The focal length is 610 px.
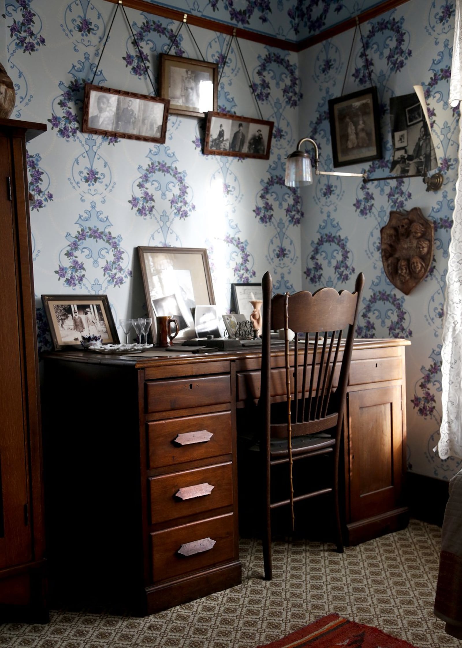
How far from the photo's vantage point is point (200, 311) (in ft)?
9.93

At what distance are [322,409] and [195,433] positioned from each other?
717 mm

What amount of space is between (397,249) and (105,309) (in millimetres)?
1468

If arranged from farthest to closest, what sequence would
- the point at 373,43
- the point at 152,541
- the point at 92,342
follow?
the point at 373,43 > the point at 92,342 > the point at 152,541

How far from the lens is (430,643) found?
1887mm

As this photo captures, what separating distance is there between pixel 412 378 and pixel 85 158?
1887 mm

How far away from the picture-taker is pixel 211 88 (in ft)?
10.3

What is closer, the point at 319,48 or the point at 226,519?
the point at 226,519

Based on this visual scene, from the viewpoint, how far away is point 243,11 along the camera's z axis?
10.8 ft

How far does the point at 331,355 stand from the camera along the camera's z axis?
261 centimetres

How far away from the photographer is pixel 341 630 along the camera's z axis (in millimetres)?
1946

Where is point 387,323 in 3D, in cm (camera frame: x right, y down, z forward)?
(81, 0, 315)

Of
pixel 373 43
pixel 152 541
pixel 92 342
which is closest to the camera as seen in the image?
pixel 152 541

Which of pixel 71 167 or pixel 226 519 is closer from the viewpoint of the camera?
pixel 226 519

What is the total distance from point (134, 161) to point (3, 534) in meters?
1.74

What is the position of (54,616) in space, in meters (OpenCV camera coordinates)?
(-0.61, 1.01, 2.11)

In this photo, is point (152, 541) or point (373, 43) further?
point (373, 43)

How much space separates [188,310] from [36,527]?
1284 mm

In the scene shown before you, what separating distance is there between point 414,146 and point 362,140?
33 cm

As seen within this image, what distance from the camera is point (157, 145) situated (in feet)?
9.78

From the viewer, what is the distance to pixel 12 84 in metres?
2.24

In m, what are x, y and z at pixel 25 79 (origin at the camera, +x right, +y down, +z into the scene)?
(-0.87, -1.04, 2.59)

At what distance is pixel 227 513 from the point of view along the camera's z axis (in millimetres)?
2289
